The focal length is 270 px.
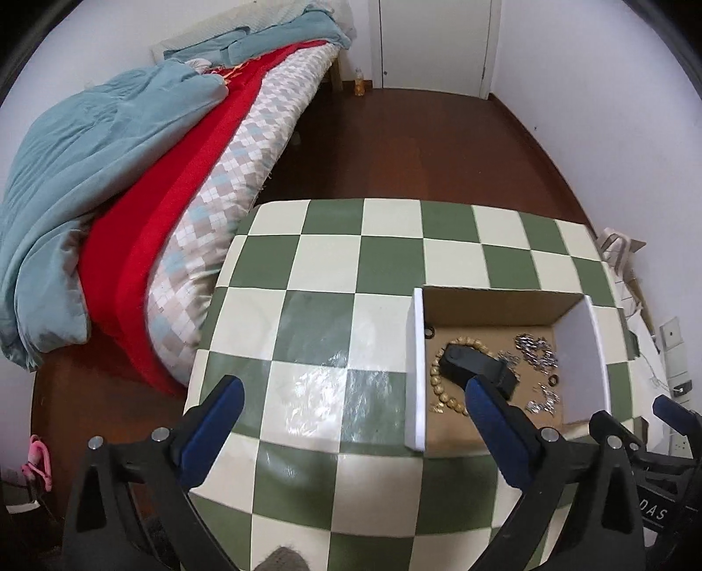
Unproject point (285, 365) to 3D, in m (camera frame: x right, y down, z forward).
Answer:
(-0.065, 0.064, 0.248)

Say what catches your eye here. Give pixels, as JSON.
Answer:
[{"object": "bed", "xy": [132, 176]}, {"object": "bracelet", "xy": [439, 387]}]

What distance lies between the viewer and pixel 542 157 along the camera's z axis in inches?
41.55

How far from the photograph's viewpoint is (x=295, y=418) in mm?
224

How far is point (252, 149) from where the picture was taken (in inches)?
17.47

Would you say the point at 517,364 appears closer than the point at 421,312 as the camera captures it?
No

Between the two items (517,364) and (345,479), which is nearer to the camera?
(345,479)

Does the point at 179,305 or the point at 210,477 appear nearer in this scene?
the point at 210,477

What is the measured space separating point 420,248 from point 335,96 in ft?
6.107

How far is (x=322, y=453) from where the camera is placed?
0.207m

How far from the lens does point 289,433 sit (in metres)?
0.217

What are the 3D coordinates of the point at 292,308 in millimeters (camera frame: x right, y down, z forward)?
(-63, 10, 277)

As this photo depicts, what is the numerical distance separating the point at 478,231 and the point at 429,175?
85.0cm

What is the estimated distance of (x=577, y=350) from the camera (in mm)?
191

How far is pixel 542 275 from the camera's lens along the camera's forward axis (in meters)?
0.275

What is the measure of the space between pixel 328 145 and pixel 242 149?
88.5 centimetres

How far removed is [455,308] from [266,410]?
7.64 inches

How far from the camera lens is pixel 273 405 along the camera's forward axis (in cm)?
23.0
